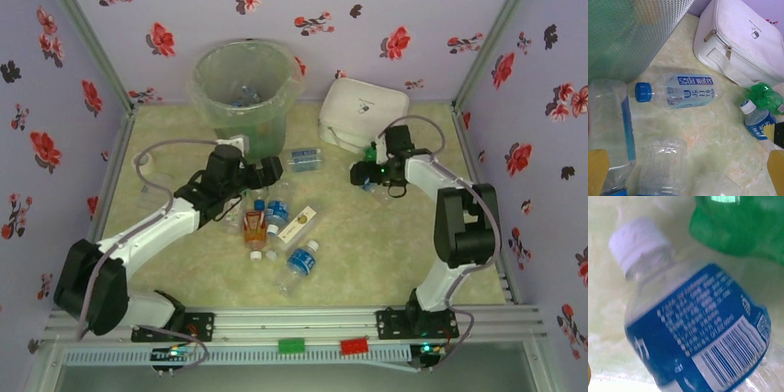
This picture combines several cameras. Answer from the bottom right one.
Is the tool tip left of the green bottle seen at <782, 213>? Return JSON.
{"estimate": true}
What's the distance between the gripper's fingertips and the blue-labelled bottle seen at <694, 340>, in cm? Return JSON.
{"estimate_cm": 2.0}
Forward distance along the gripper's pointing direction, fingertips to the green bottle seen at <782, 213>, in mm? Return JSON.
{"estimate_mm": 10}
